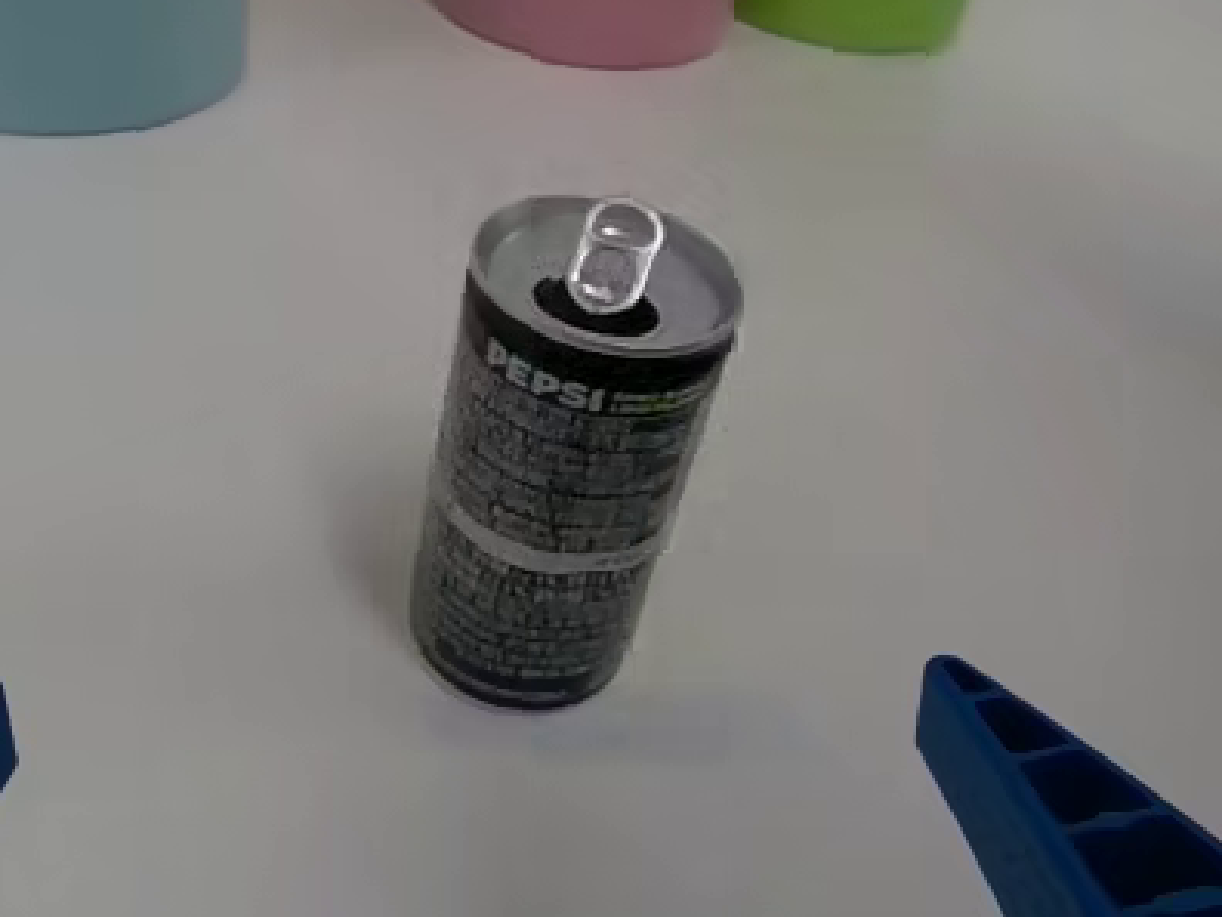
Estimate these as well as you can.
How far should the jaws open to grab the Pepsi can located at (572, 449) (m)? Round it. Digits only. 0.05
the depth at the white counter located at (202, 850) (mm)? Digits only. 230
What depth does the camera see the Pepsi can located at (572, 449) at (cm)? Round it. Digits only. 22
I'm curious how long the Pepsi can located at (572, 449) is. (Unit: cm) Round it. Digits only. 11
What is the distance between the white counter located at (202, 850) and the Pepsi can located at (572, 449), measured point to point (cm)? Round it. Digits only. 10
